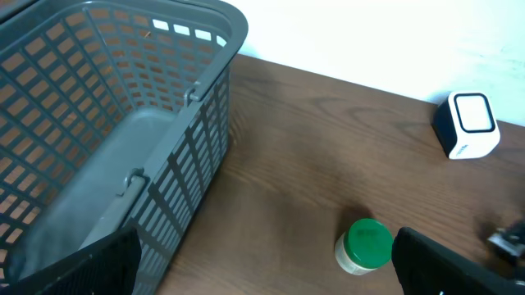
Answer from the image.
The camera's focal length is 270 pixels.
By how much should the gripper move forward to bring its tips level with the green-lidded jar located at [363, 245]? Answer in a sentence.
Looking down the gripper's axis, the fingertips are behind the green-lidded jar located at [363, 245] by 204 millimeters.

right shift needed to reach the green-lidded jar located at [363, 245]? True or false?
True.

